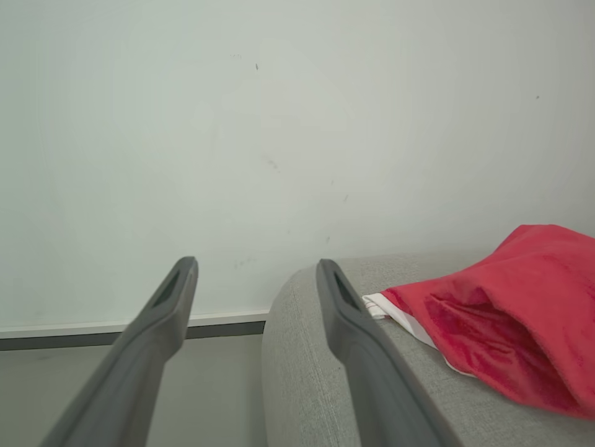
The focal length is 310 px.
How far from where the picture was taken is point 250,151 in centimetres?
57.9

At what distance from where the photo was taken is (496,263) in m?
0.266

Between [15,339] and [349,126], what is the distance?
90.8 cm

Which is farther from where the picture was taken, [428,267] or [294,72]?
[294,72]

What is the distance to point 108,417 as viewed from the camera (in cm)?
5.0

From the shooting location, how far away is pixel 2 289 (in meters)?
0.577

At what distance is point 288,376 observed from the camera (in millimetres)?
309

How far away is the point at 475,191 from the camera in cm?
70.8

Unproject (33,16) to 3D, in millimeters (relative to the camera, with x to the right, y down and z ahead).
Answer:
(-410, -327, 429)

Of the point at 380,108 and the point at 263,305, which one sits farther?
the point at 263,305

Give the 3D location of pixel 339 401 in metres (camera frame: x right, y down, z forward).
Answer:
(0.035, 0.148, 0.246)

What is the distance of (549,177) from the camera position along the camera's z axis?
2.392 feet

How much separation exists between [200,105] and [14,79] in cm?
31.0

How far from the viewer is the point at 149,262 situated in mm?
625

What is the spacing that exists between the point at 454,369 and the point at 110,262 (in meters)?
0.642

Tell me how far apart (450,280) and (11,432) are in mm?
781

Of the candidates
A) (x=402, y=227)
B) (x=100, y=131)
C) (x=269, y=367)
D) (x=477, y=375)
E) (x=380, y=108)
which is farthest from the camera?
(x=402, y=227)

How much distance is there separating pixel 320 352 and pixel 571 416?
188mm

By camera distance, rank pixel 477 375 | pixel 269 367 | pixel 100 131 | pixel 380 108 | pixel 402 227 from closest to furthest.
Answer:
pixel 477 375, pixel 269 367, pixel 100 131, pixel 380 108, pixel 402 227

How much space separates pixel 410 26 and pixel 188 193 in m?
0.490

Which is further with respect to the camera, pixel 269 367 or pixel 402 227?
pixel 402 227

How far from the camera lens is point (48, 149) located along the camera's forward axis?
1.644ft

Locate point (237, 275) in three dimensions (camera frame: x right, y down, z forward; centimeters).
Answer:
(-14.0, 12.0, 68.0)
